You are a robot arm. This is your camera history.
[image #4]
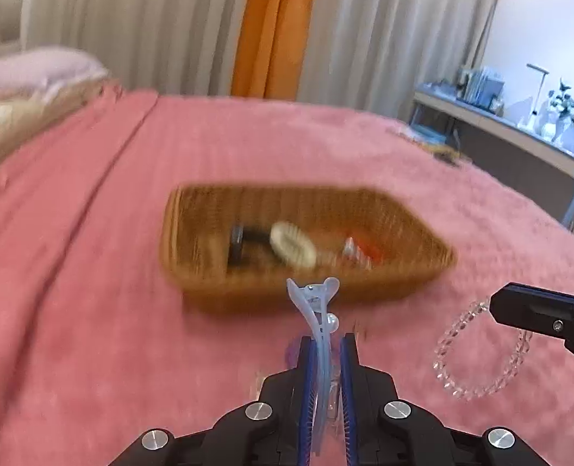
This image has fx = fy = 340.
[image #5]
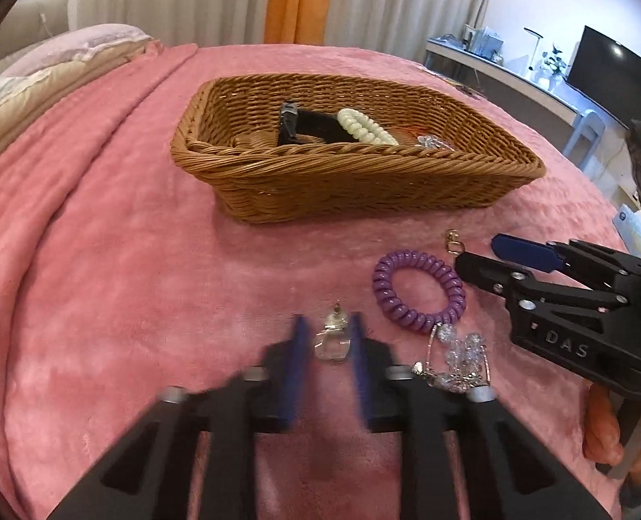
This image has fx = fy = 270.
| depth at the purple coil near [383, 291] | 5 inches. |
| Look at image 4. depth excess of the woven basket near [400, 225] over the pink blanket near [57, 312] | 6 inches. |
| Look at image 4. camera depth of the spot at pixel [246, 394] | 9 inches. |
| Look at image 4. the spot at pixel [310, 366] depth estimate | 4 inches. |
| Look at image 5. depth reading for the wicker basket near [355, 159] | 4 inches. |
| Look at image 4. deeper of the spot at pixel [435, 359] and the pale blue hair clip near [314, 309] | The spot at pixel [435, 359]. |
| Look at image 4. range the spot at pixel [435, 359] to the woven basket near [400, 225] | 7 inches. |
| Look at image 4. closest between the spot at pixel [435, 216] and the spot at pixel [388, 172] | The spot at pixel [435, 216]. |
